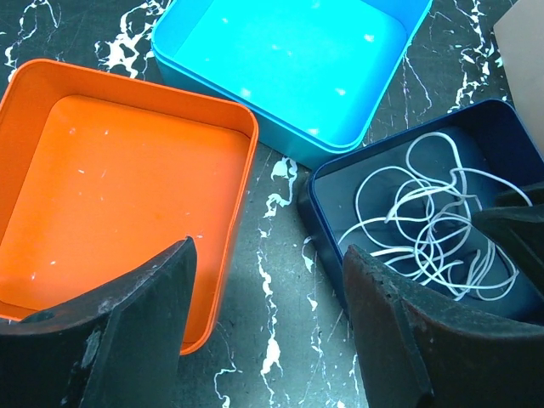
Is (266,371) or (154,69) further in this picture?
(154,69)

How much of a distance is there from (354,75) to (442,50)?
0.099 metres

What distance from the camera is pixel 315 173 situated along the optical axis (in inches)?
10.50

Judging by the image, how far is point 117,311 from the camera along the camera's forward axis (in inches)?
3.16

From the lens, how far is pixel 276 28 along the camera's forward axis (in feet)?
1.167

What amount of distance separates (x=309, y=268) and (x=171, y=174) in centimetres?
14.3

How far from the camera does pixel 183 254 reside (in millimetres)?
131

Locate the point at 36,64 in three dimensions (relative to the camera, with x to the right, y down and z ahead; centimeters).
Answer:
(-17.4, -10.3, 26.9)

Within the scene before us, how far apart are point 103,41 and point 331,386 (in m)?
0.364

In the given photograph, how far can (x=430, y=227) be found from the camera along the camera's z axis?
0.316 m

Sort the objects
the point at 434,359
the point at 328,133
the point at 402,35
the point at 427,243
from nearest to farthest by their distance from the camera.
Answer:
1. the point at 434,359
2. the point at 427,243
3. the point at 328,133
4. the point at 402,35

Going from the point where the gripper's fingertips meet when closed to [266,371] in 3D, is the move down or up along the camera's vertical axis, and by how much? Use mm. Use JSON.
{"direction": "down", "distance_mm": 114}

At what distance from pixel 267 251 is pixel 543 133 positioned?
0.891ft

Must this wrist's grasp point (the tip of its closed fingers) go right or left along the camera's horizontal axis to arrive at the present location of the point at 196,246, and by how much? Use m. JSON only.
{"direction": "left", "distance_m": 0.060}

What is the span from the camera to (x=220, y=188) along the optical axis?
0.316 meters

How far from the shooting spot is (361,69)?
13.90 inches

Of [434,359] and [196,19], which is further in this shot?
[196,19]

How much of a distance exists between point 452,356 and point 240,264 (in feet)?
0.835

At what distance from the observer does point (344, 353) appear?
0.298m

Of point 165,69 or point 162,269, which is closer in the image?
point 162,269

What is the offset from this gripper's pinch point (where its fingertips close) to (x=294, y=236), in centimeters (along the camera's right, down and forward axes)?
(2.2, 0.9, 16.6)

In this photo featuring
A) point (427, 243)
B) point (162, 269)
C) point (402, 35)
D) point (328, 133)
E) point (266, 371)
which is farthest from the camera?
point (402, 35)

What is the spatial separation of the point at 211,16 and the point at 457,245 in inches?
12.23

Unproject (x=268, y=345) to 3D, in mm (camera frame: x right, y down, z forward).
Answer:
(-3, 114, 295)

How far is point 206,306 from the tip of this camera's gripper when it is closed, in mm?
166

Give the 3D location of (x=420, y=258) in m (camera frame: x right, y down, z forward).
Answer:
(0.127, 0.047, 0.314)

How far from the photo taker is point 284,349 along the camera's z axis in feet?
0.969
